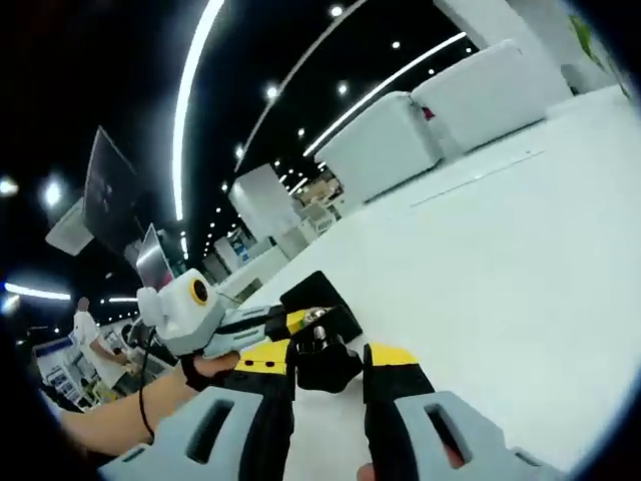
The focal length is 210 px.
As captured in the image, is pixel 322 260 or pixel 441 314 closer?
pixel 441 314

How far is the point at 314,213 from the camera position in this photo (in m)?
3.455

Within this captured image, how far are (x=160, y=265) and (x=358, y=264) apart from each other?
0.717m

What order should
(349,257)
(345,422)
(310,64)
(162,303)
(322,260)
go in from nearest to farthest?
(345,422), (162,303), (349,257), (322,260), (310,64)

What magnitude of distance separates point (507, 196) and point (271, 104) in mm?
3627

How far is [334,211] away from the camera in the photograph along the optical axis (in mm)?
3295

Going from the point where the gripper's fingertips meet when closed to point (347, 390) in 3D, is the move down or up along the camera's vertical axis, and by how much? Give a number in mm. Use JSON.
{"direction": "down", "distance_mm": 44}

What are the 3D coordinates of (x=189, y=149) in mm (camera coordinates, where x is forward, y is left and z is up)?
(2584, 2237, 1456)

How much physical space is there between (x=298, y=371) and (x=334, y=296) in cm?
9.9

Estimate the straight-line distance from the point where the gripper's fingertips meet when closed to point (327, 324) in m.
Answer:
0.020

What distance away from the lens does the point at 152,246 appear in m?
0.591

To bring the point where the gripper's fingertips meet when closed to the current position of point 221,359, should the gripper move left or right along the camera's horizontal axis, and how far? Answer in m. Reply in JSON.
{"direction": "left", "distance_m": 0.106}

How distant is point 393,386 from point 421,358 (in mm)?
58

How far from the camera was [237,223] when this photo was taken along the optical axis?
186.57 inches

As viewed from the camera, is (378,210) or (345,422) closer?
(345,422)

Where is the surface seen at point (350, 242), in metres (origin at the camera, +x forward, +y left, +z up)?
(0.468, -0.042, -0.001)

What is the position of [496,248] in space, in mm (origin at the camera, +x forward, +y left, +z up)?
(138, -138, -5)

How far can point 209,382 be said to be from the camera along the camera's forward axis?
13.7 centimetres

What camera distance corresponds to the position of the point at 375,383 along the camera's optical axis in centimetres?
6.4

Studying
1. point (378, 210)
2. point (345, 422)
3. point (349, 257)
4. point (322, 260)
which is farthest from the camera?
point (378, 210)

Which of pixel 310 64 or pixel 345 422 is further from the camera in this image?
pixel 310 64

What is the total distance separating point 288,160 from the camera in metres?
4.750

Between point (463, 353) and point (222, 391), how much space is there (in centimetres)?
11.7

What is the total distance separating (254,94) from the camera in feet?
8.178

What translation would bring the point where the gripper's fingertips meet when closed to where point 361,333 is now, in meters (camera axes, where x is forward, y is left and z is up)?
(0.027, -0.012, -0.016)

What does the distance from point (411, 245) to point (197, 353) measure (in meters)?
0.267

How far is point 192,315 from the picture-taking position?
13.6 cm
